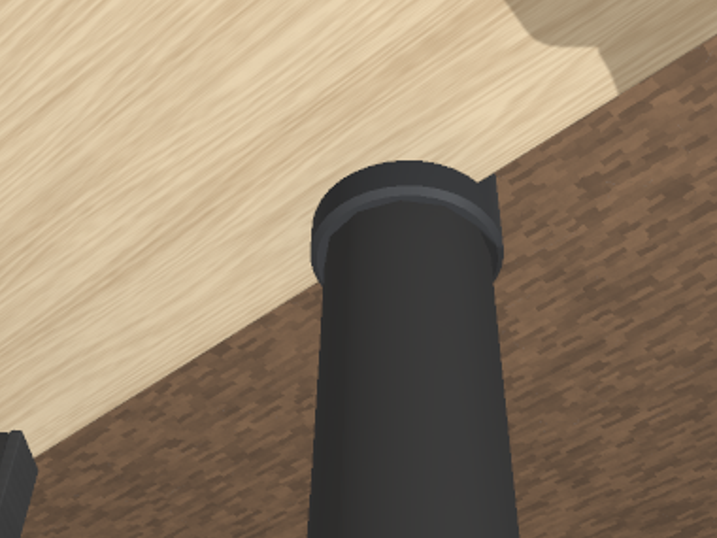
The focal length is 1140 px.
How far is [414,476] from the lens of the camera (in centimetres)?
39.1

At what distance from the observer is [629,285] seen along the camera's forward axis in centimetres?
166.6

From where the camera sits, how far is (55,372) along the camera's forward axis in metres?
0.621

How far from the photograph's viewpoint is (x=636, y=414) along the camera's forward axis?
189.1 cm

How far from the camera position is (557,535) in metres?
2.165

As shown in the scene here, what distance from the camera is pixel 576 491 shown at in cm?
205.9

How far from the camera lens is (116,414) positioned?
1.908 metres
